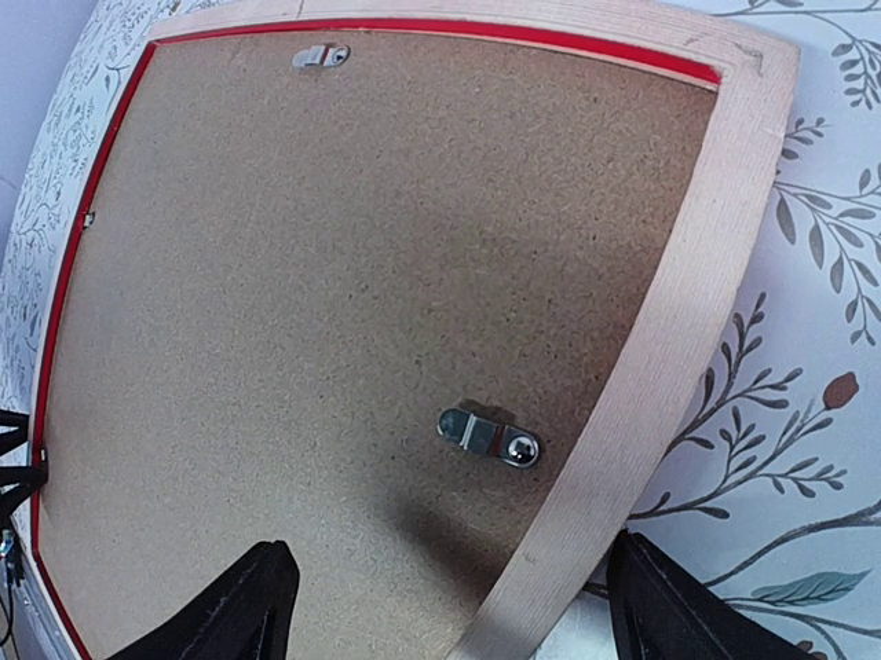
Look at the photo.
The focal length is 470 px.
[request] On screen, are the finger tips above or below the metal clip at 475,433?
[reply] Below.
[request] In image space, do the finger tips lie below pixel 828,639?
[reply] No.
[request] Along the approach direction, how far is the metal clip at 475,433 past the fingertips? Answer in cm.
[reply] 2.1 cm.
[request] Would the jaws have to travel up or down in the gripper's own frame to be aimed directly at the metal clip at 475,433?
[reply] Up.
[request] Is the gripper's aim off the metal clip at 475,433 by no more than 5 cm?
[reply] Yes.
